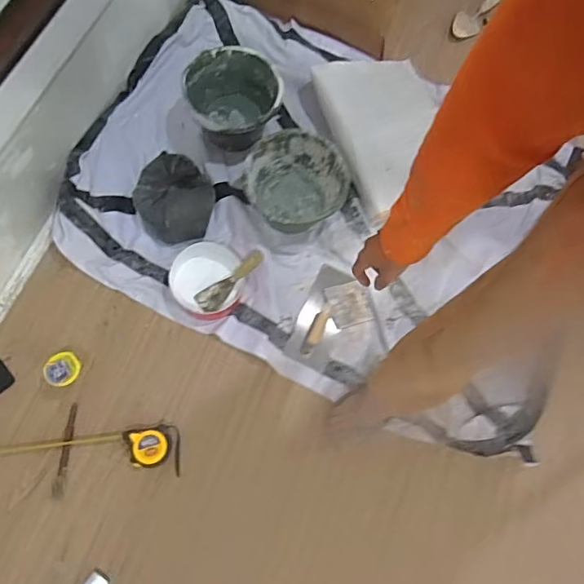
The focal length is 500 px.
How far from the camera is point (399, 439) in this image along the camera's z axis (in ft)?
3.951

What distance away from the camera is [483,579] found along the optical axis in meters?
1.186

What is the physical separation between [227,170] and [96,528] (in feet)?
2.974

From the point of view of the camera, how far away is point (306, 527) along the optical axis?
115.6 centimetres

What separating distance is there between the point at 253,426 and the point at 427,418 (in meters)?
0.412

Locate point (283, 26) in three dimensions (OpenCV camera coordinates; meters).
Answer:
(-0.026, -0.799, 1.507)

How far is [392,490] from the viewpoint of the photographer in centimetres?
120.0

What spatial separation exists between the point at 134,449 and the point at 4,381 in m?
0.342

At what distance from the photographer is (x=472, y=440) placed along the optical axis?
118.3cm

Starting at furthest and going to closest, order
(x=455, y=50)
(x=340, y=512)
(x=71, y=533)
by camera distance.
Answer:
(x=455, y=50)
(x=340, y=512)
(x=71, y=533)

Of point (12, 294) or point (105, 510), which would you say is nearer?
point (105, 510)

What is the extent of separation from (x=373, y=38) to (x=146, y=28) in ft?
2.137

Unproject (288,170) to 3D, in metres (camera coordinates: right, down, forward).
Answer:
(-0.010, -0.323, 1.326)

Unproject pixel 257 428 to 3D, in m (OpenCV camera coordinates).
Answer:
(-0.081, 0.318, 1.165)

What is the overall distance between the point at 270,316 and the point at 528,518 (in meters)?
0.798

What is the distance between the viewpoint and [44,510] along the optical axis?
108.0cm

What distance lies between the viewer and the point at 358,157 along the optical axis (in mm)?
1358

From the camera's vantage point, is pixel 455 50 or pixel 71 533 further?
pixel 455 50

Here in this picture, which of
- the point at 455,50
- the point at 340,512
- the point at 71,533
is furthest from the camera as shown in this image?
the point at 455,50

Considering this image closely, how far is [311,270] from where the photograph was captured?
128.6cm

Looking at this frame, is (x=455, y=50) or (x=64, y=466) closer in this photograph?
(x=64, y=466)

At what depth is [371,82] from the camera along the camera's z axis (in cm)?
138.7

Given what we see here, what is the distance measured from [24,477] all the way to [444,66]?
66.28 inches
